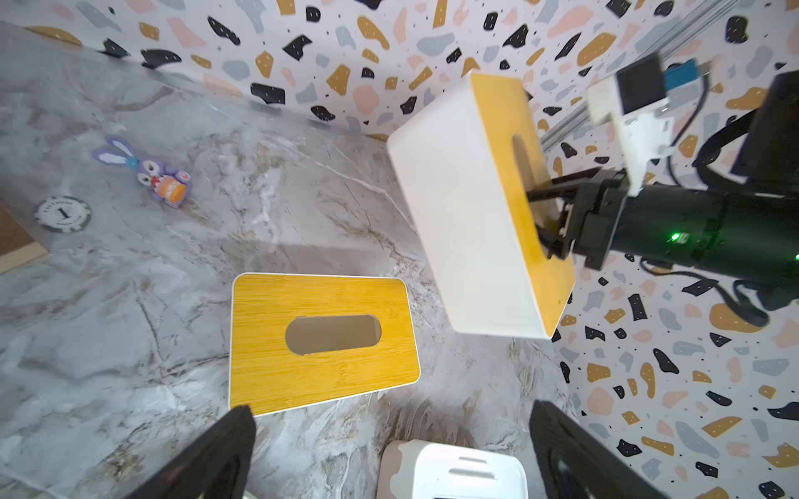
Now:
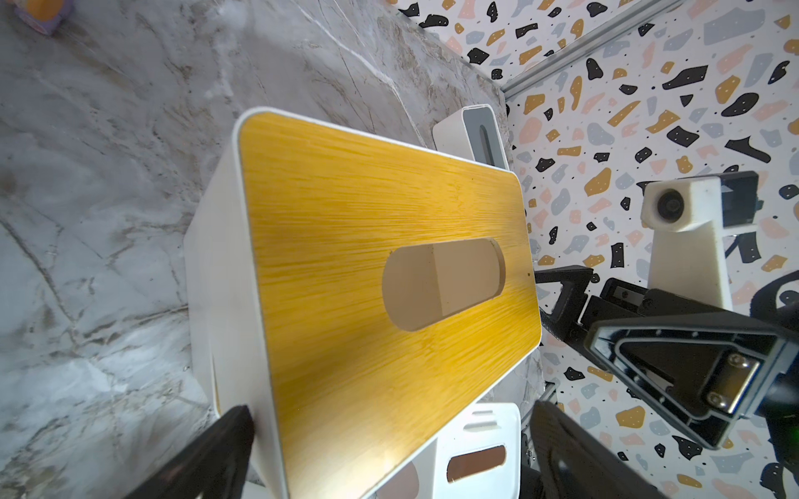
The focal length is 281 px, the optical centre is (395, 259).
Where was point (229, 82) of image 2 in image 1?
[267, 213]
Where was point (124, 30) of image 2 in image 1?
[213, 197]
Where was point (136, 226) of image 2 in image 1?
[204, 303]
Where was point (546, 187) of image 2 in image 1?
hidden
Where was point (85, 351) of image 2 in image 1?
[166, 380]
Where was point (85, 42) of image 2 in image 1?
[193, 207]
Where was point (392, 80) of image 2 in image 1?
[385, 190]
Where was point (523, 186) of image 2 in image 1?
hidden
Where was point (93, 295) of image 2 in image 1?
[176, 345]
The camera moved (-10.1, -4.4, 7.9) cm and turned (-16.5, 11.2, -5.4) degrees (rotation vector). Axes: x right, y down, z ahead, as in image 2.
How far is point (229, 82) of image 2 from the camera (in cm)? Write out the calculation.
Match in image 1: (267, 213)
Lens distortion: small, but non-square pixels can throw off triangulation
Depth by eye ≈ 26.2 cm
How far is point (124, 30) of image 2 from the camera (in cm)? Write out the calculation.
Match in image 1: (213, 197)
Lens distortion: small, but non-square pixels can throw off triangulation
Depth by eye ≈ 21.4 cm
